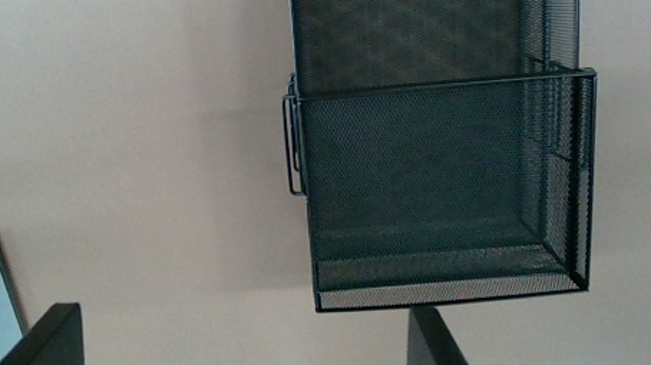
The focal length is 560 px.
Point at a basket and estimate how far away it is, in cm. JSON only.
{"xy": [461, 118], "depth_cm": 60.9}
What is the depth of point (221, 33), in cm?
59.6
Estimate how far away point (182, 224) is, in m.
0.645
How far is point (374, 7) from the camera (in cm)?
58.6
